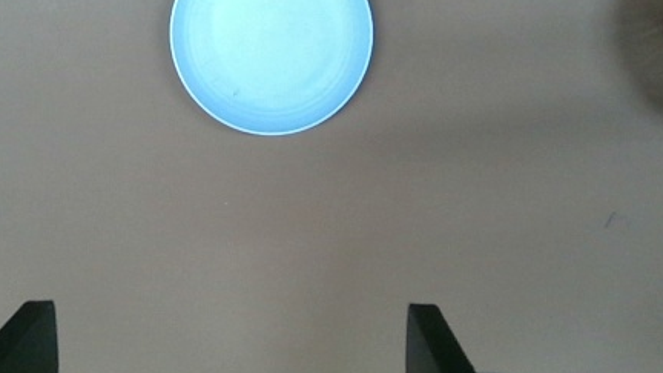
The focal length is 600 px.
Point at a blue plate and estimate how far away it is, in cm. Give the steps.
Pixel: (272, 22)
Endpoints: (171, 33), (372, 33)
Size in pixels = 372 − 171 = 201 px
True size ≈ 19.7 cm
Distance from the camera = focal length × true size ÷ size in pixels = 600 × 19.7 ÷ 201 = 58.8 cm
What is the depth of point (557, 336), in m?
0.67
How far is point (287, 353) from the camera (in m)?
0.68
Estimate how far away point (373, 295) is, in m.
0.66
